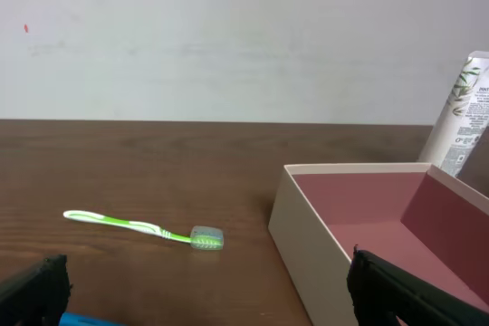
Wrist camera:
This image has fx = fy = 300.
### If the robot exchanged the positions of the white tube @ 465,116 and the green-and-white toothbrush @ 206,239, would the white tube @ 465,116 appear on the left or right of the green-and-white toothbrush @ 206,239?
Left.

### Which is horizontally closer to the right edge of the image, the green-and-white toothbrush @ 206,239 or the white tube @ 465,116?
The white tube.

